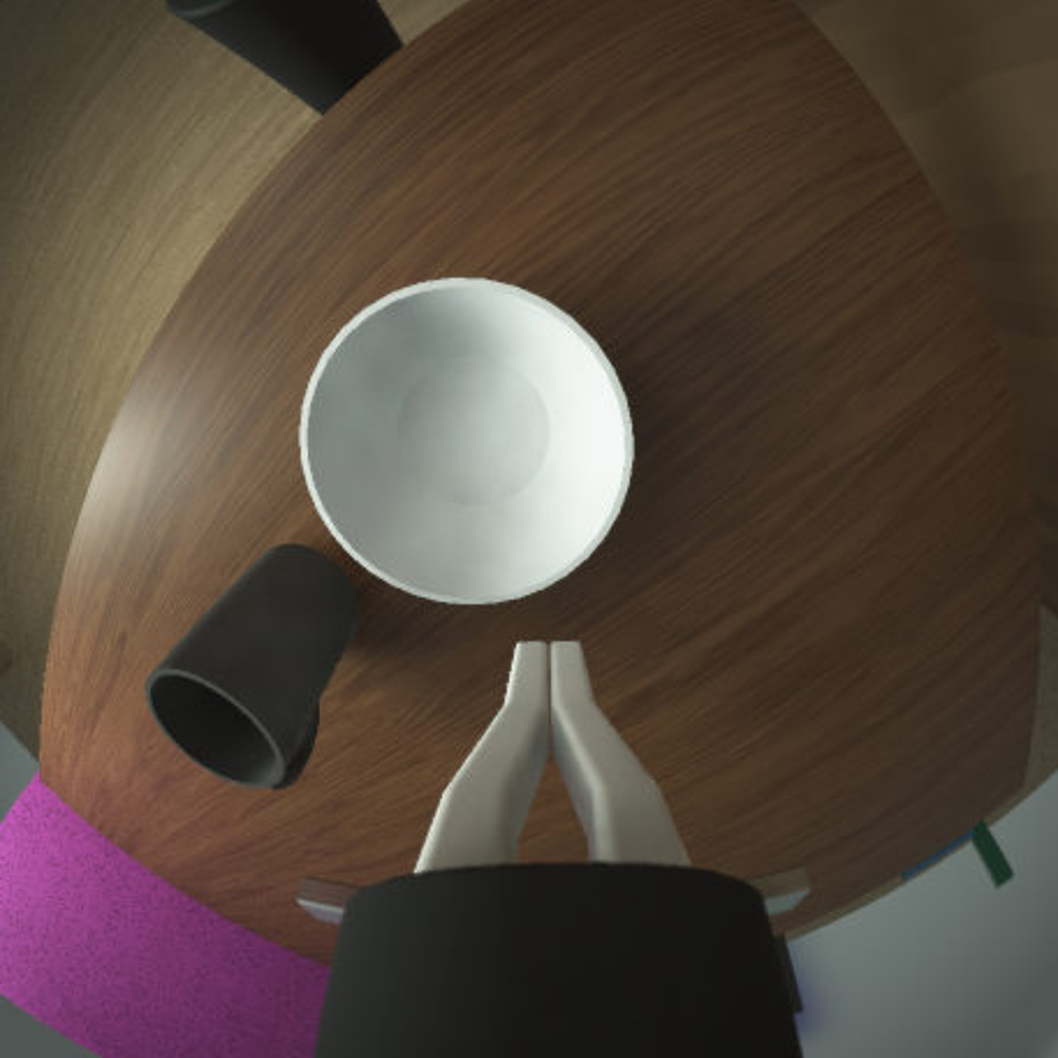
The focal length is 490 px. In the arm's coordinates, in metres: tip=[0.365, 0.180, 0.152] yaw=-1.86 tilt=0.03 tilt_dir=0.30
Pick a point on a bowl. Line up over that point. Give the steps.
Bowl: pixel (466, 441)
Where the gripper would land: (549, 551)
Offset right in the image ≈ -0.034 m
Offset up in the image ≈ 0.041 m
Image right, in the arm's axes = (cos(yaw), sin(yaw)) = (cos(-1.86), sin(-1.86)) = (-0.285, -0.958)
Image up, in the arm's axes = (-sin(yaw), cos(yaw)) = (0.958, -0.285)
Move = offset right · image right + offset up · image up = -0.034 · (-0.285, -0.958) + 0.041 · (0.958, -0.285) = (0.049, 0.021) m
New position = tip + move = (0.365, 0.180) + (0.049, 0.021) = (0.414, 0.201) m
Distance to move = √(0.049² + 0.021²) = 0.053 m
Lined up to begin with (within 0.02 m)? 0.053 ≥ 0.02, so no
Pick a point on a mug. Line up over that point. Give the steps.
Mug: pixel (258, 667)
Where the gripper would land: (549, 551)
Offset right in the image ≈ -0.108 m
Offset up in the image ≈ -0.019 m
Image right, in the arm's axes = (cos(yaw), sin(yaw)) = (cos(-1.86), sin(-1.86)) = (-0.285, -0.958)
Image up, in the arm's axes = (-sin(yaw), cos(yaw)) = (0.958, -0.285)
Move = offset right · image right + offset up · image up = -0.108 · (-0.285, -0.958) + (-0.019) · (0.958, -0.285) = (0.013, 0.109) m
New position = tip + move = (0.365, 0.180) + (0.013, 0.109) = (0.378, 0.289) m
Distance to move = √(0.013² + 0.109²) = 0.110 m
Lined up to begin with (within 0.02 m)? 0.110 ≥ 0.02, so no
